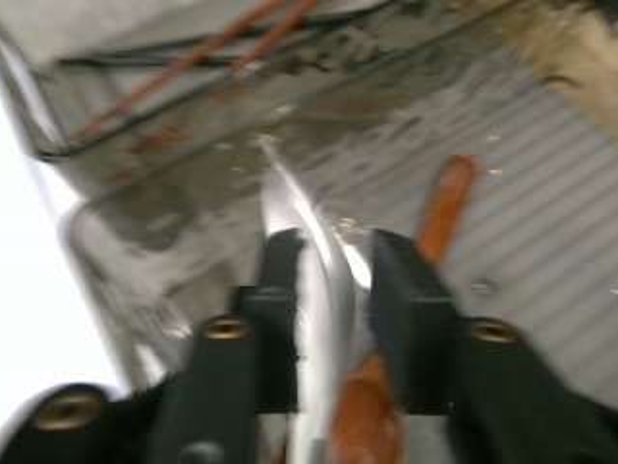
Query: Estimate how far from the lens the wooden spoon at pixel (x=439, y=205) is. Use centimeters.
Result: It's 20.0 cm away.
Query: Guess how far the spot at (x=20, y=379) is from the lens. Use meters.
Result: Roughly 0.173 m from the viewpoint.
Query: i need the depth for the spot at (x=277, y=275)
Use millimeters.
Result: 83 mm or so.
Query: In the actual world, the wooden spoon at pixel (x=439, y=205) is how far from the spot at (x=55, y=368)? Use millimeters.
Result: Roughly 186 mm in a straight line.
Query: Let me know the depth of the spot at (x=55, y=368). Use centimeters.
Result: It's about 17.5 cm away.
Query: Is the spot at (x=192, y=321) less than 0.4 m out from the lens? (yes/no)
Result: yes
